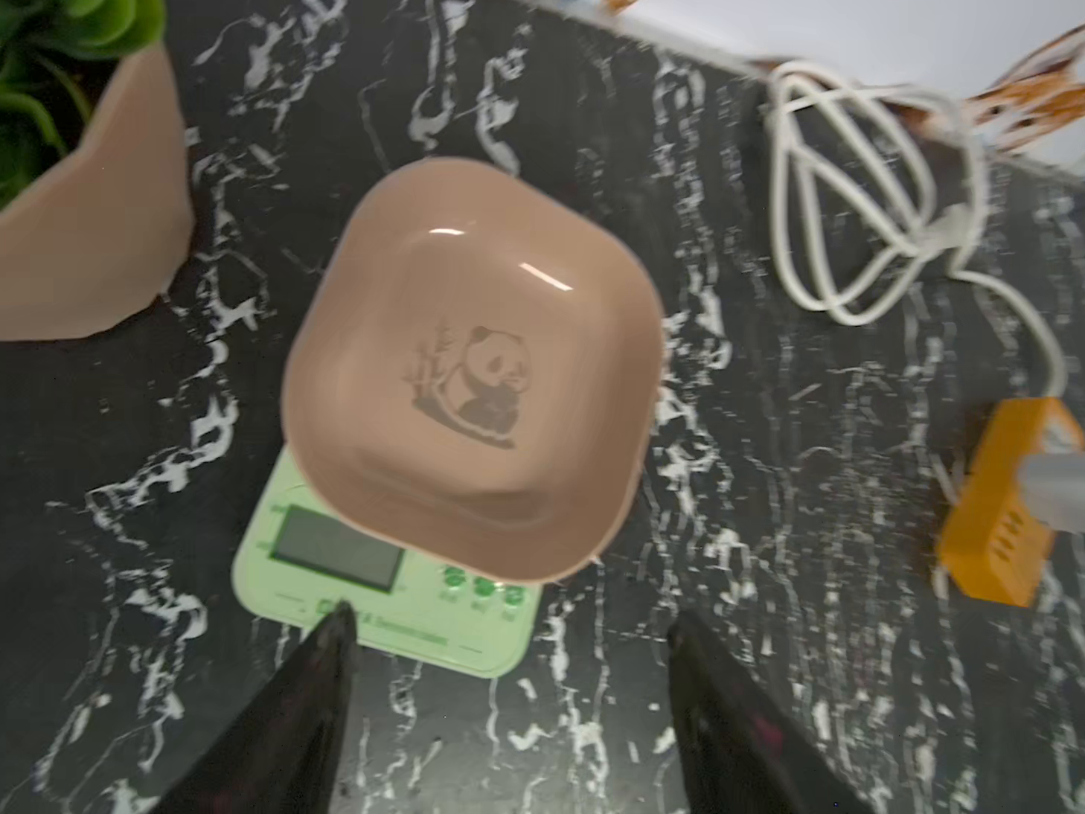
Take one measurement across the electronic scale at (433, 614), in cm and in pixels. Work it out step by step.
Real size ≈ 13.0 cm
Opposite edges: (251, 520), (515, 664)
Apparent size = √((515 - 251)² + (664 - 520)²) = 301 px
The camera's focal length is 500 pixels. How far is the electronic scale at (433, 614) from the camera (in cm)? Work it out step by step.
Depth = focal length × real size / apparent size = 500 × 13.0 / 301 = 21.6 cm
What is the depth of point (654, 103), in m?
0.34
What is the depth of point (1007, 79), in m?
0.43
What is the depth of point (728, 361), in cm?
32.5
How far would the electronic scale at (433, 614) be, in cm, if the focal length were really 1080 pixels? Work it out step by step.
Depth = focal length × real size / apparent size = 1080 × 13.0 / 301 = 46.6 cm
